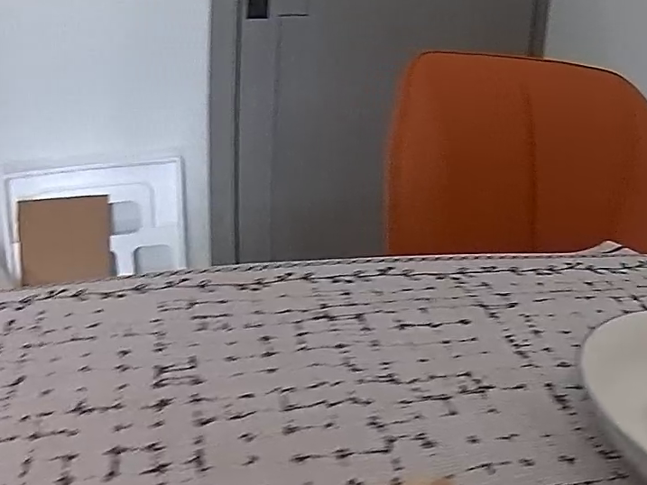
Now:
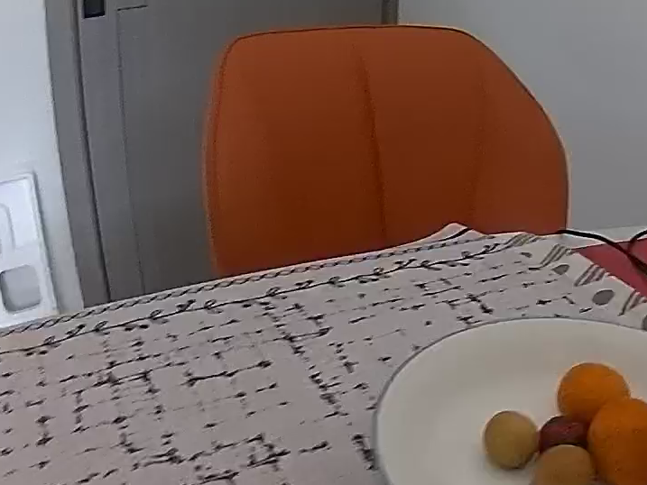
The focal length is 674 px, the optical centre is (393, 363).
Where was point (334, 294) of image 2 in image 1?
[515, 279]
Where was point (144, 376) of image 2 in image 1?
[358, 317]
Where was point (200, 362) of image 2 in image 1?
[407, 313]
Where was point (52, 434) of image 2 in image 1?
[278, 350]
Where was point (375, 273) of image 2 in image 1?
[549, 269]
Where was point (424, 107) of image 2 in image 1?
[581, 139]
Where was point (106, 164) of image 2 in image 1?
[252, 160]
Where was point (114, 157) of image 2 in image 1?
[261, 154]
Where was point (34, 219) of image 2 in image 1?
[177, 202]
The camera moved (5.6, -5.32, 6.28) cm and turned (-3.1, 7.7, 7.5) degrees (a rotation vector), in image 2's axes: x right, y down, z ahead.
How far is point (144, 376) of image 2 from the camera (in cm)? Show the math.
Match in image 1: (358, 317)
Lens distortion: too large to triangulate
Depth ≈ 36.6 cm
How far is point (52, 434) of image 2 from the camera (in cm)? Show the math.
Match in image 1: (278, 350)
Lens distortion: too large to triangulate
Depth ≈ 32.0 cm
